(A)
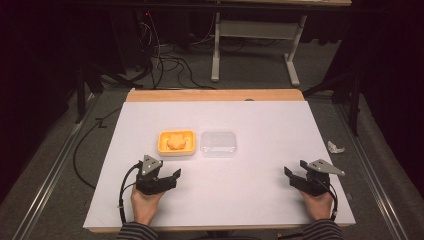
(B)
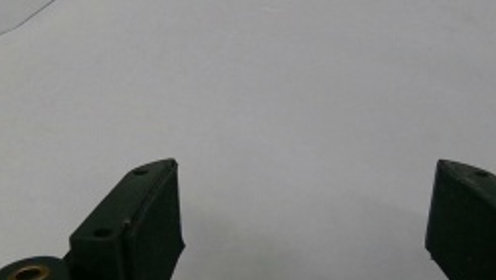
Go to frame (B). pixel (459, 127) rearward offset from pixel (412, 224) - 0.028 metres.
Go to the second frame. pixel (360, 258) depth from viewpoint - 0.125 metres.
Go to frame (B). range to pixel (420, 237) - 0.129 metres.
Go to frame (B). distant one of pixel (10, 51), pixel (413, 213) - Pixel (10, 51).
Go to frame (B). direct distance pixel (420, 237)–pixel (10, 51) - 0.196 metres.
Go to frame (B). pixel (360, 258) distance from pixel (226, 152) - 0.061 metres.
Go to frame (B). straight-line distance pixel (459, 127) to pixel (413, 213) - 0.047 metres.
